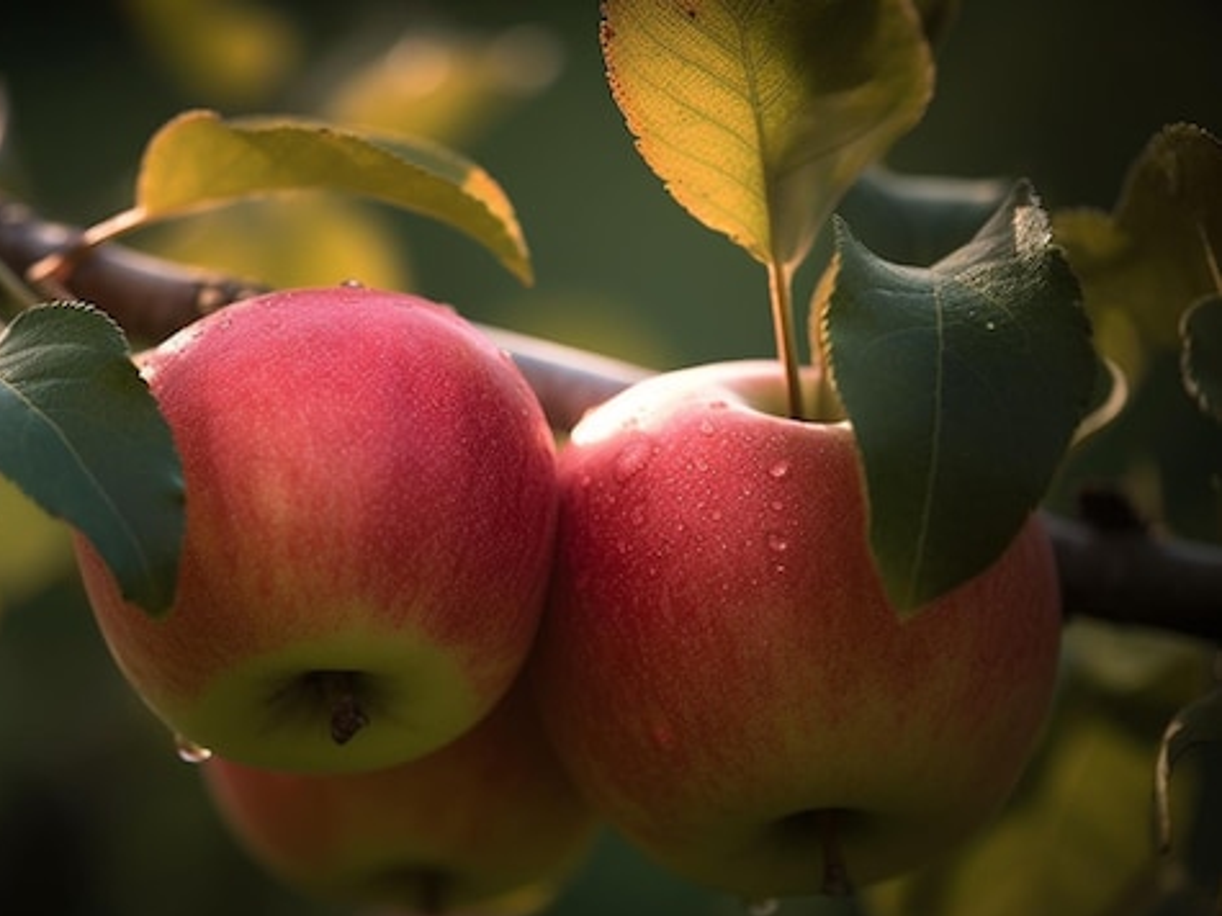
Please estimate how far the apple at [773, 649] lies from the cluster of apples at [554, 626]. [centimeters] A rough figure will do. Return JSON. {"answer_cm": 4}
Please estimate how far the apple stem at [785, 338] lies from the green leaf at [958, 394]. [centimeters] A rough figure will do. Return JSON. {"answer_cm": 6}
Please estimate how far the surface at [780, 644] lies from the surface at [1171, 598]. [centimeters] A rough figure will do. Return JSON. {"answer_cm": 10}
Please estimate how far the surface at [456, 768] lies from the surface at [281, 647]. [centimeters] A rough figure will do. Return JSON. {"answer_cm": 7}
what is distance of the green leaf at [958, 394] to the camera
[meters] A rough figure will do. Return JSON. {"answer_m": 0.36}
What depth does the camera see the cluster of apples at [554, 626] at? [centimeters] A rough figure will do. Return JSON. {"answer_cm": 42}
